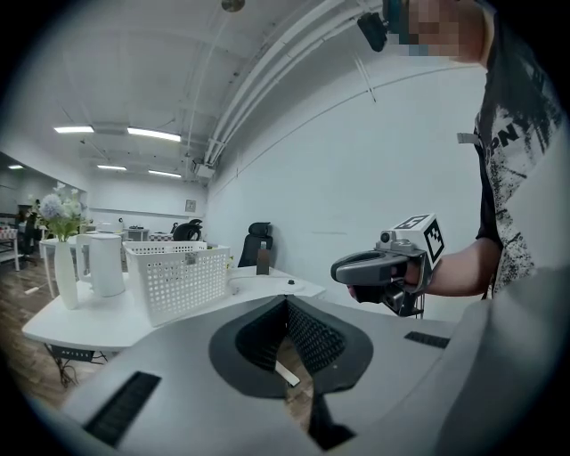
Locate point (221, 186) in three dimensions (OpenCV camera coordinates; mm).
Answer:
(-1797, -1256, 3558)

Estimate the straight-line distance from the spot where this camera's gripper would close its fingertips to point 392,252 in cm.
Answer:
18.1

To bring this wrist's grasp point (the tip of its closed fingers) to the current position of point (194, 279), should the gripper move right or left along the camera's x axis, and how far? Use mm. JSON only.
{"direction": "left", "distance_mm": 299}

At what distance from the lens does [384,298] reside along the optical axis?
0.604 ft

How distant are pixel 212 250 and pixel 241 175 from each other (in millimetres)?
2271

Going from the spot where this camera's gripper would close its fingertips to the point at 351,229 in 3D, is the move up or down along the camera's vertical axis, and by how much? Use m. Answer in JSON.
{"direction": "up", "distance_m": 0.060}

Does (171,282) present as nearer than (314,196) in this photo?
Yes

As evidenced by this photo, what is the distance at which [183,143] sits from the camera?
121.04 inches

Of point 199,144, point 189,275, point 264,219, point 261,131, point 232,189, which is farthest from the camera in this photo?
point 199,144

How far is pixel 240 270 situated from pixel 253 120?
2829 mm

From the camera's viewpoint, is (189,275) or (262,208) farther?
(262,208)

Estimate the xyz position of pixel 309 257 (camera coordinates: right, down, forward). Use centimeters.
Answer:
(20.8, 22.7, 108.4)

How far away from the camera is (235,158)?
109.12 inches

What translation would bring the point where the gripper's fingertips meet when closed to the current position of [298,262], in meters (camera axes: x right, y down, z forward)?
(0.122, 0.231, 1.065)

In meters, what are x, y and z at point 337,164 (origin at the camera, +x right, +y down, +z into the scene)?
(0.396, -0.495, 0.912)

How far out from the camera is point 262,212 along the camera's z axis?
1.700 m

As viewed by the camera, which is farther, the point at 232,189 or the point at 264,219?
the point at 232,189

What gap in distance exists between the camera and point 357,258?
0.656 feet

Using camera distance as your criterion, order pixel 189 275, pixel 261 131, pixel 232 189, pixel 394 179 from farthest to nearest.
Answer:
pixel 232 189
pixel 261 131
pixel 394 179
pixel 189 275

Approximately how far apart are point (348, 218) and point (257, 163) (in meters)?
1.636

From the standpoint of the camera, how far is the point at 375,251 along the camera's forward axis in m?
0.207

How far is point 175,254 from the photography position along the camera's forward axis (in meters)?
0.315

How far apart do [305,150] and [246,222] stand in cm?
136.4

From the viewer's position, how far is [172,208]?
15.518 feet

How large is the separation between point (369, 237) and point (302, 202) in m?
0.634

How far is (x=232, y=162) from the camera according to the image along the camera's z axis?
2.909 metres

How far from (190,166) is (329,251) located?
532.2cm
